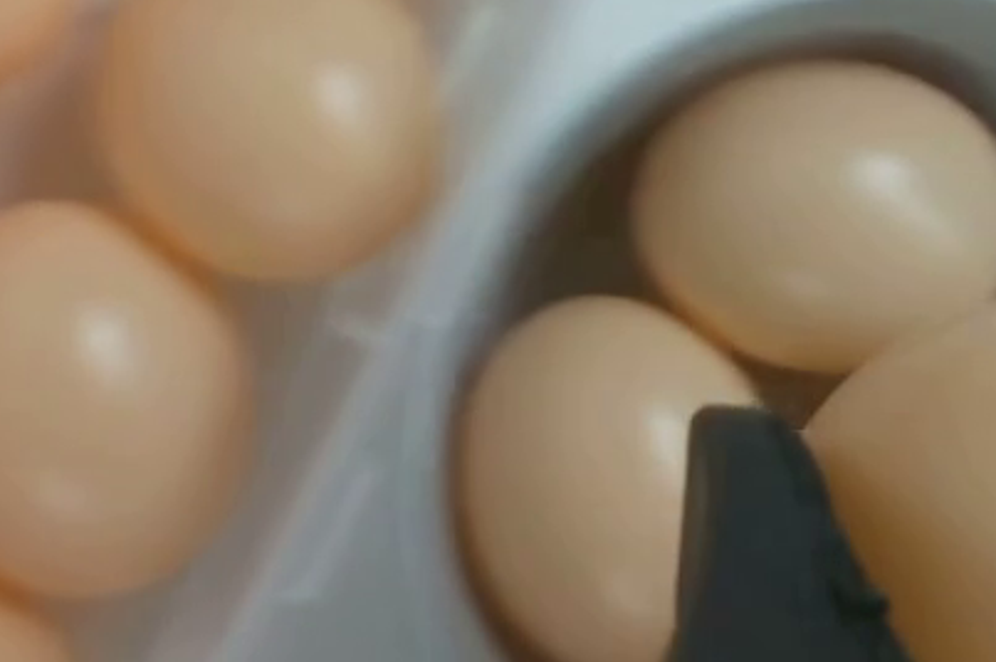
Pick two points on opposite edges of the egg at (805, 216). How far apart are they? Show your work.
Actual size ≈ 5.0 cm
Endpoints: (663, 289), (984, 126)
Size in pixels = √((984 − 663)² + (289 − 126)²) = 360 px
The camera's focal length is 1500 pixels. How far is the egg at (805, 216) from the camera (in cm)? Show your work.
Depth = focal length × actual size / size in pixels = 1500 × 5.0 / 360 = 20.8 cm
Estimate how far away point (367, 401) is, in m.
0.242
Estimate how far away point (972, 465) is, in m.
0.100
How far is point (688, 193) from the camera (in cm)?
20.8
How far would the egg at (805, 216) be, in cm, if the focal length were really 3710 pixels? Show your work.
Depth = focal length × actual size / size in pixels = 3710 × 5.0 / 360 = 51.5 cm
